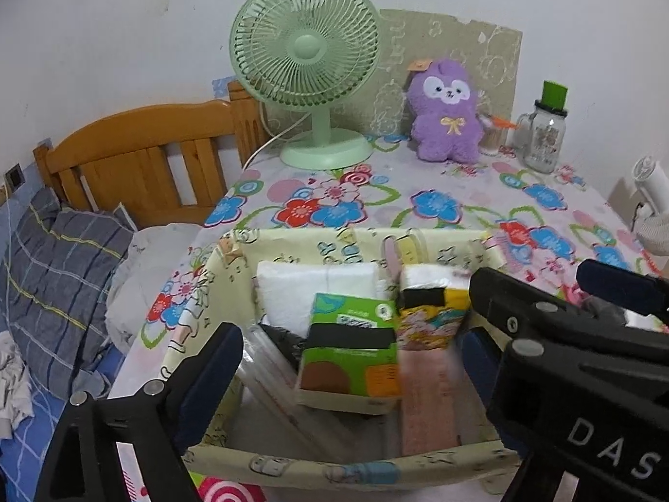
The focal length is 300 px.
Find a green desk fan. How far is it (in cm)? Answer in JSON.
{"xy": [303, 49], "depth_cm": 32.8}
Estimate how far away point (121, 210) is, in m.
0.70
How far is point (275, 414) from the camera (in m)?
0.15
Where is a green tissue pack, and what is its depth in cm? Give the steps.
Position in the image: (352, 341)
Edges: (303, 348), (396, 360)
Size in the image = √((396 - 303)² + (360 - 348)²) = 94 px
Real size ≈ 5.1 cm
Distance from the camera = focal length · real size / size in the image = 300 · 5.1 / 94 = 16.3 cm
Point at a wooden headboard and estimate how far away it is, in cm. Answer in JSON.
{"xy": [148, 157], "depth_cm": 63.9}
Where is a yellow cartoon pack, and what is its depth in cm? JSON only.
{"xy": [431, 317], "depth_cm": 19.9}
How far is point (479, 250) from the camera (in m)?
0.20
